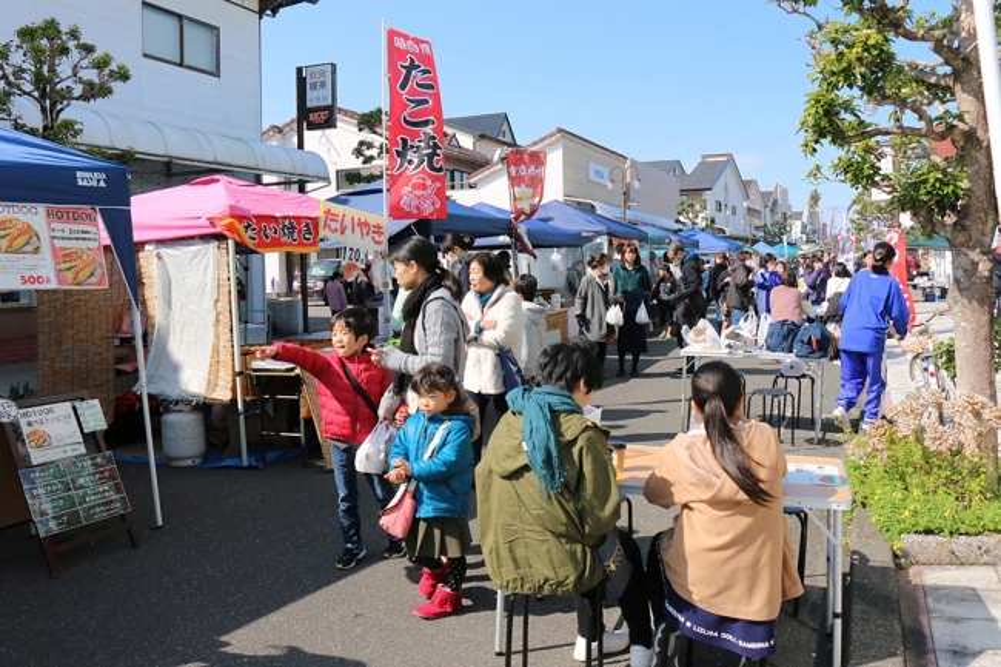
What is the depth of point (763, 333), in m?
8.375
